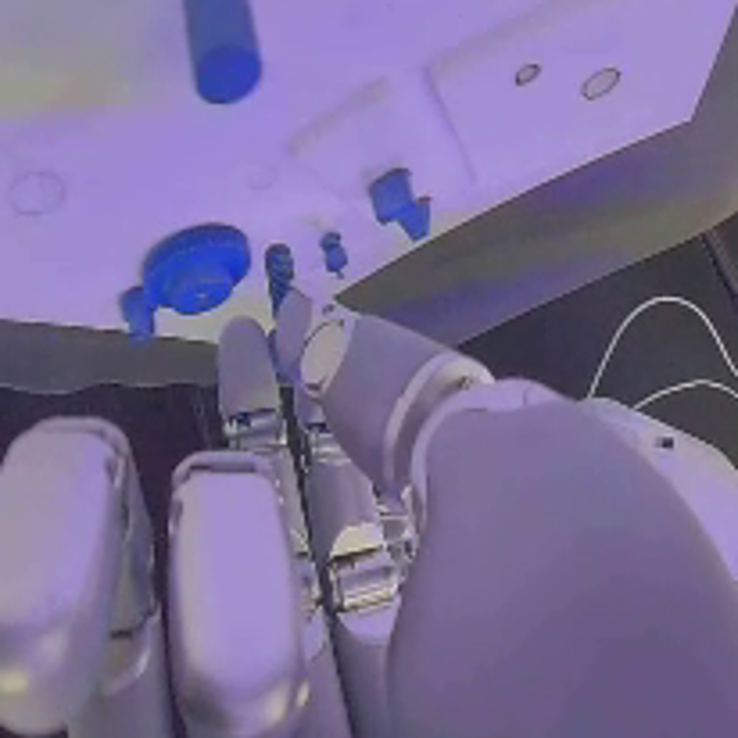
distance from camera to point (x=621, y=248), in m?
Depth: 0.575 m.
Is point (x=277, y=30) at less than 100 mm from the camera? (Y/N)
N
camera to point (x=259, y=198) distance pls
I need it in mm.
249 mm from the camera.
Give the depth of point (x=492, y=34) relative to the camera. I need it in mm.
Looks like 184 mm.
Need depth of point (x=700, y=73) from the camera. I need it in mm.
I'd say 239 mm.
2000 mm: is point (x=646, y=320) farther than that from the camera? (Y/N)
N
